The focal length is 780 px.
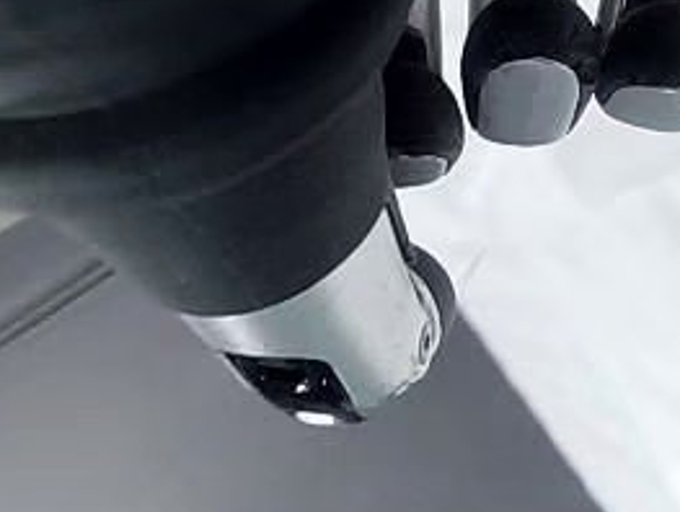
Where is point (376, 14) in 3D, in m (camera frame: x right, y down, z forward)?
(0.004, -0.027, 0.086)

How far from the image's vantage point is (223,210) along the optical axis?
0.09 meters

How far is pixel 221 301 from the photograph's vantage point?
113 mm

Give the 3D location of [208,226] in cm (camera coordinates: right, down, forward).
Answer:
(-1.5, -0.4, 9.4)

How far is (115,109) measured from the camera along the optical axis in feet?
0.26

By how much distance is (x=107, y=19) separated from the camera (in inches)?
2.76

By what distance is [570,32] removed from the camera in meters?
0.13

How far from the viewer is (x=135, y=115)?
0.263ft

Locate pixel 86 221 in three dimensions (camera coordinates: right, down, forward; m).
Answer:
(-0.028, -0.004, 0.091)

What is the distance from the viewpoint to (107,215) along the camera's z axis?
0.293 feet

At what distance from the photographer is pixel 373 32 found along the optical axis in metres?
0.09

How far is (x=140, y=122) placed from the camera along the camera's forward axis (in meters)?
0.08
